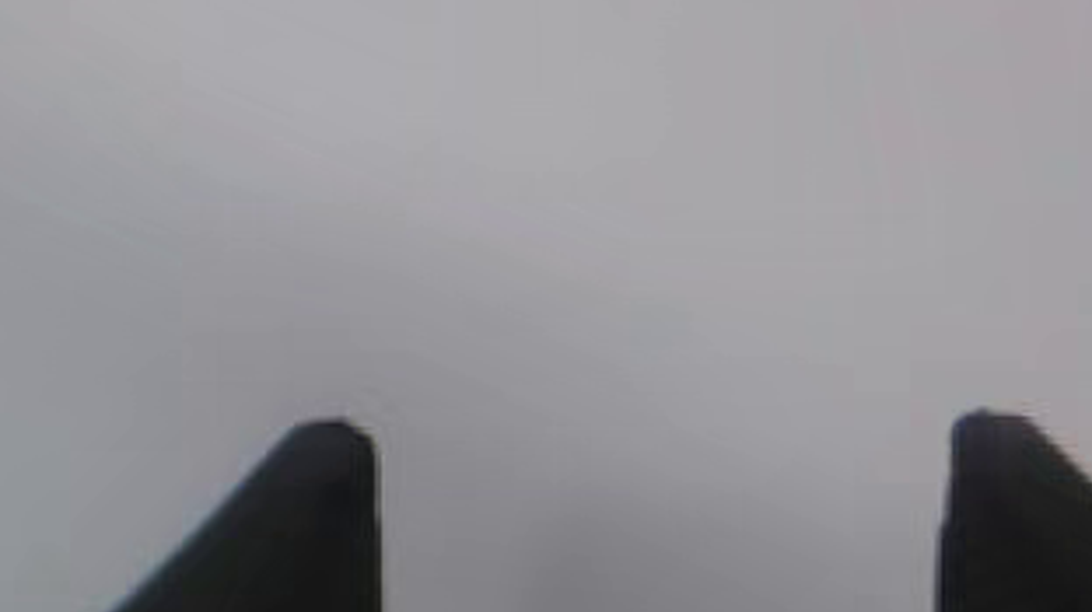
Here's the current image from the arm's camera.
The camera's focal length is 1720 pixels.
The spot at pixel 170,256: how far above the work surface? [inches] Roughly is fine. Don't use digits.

Zero inches.

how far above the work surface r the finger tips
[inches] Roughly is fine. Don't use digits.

Seven inches.

